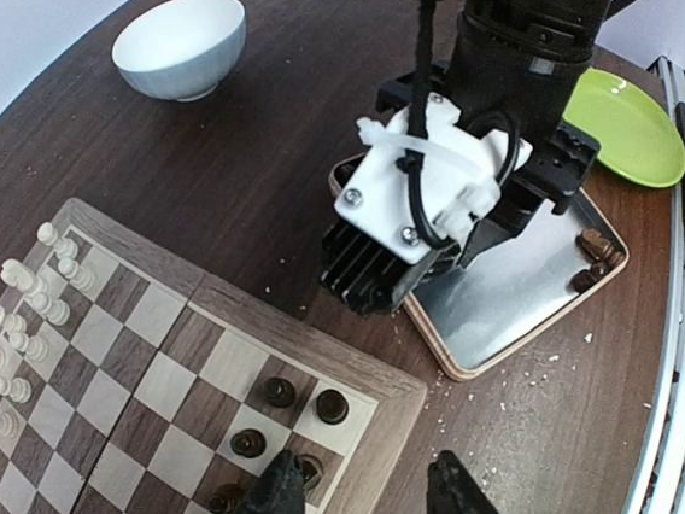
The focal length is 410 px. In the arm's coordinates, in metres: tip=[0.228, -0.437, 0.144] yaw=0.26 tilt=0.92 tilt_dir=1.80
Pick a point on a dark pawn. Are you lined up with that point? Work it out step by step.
Dark pawn: at (331, 403)
Spot straight below the gripper: (358, 465)
Error right in the picture ≈ -0.015 m
Error up in the picture ≈ 0.031 m
Picture right, in the arm's axes = (cos(yaw), sin(yaw)) = (cos(0.26), sin(0.26)) = (0.966, 0.257)
Picture up, in the arm's axes = (-sin(yaw), cos(yaw)) = (-0.257, 0.966)
Move = error right · picture right + error up · picture up = -0.015 · (0.966, 0.257) + 0.031 · (-0.257, 0.966) = (-0.022, 0.026) m
Target = tip + move = (0.228, -0.437) + (-0.022, 0.026) = (0.206, -0.411) m
Length of the move = √((-0.022)² + 0.026²) = 0.034 m
Lined up (within 0.02 m)? 0.034 ≥ 0.02, so no
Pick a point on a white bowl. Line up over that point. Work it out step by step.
White bowl: at (175, 53)
Spot straight below the gripper: (358, 465)
Error right in the picture ≈ -0.176 m
Error up in the picture ≈ 0.325 m
Picture right, in the arm's axes = (cos(yaw), sin(yaw)) = (cos(0.26), sin(0.26)) = (0.966, 0.257)
Picture up, in the arm's axes = (-sin(yaw), cos(yaw)) = (-0.257, 0.966)
Move = error right · picture right + error up · picture up = -0.176 · (0.966, 0.257) + 0.325 · (-0.257, 0.966) = (-0.254, 0.269) m
Target = tip + move = (0.228, -0.437) + (-0.254, 0.269) = (-0.026, -0.168) m
Length of the move = √((-0.254)² + 0.269²) = 0.370 m
Lined up already (within 0.02 m)? 0.370 ≥ 0.02, so no
